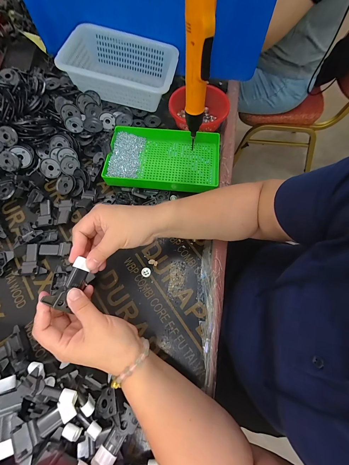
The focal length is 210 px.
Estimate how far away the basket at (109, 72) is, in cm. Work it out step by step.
Edges: (58, 51), (172, 82)
Physical size ≈ 30.7 cm
Apparent size = sqrt((172 - 58)^2 + (82 - 51)^2) = 118 px
Distance = focal length * physical size / apparent size = 210 * 30.7 / 118 = 54.6 cm
